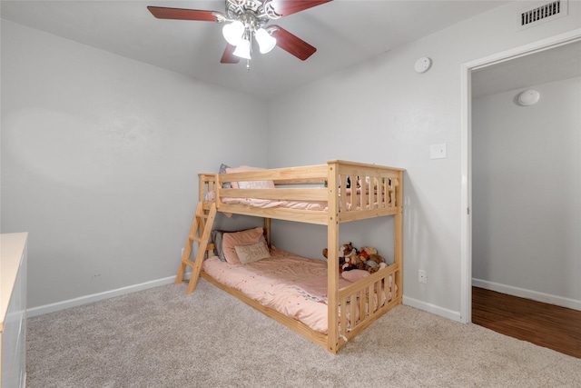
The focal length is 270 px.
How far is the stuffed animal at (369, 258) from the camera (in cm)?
245.8
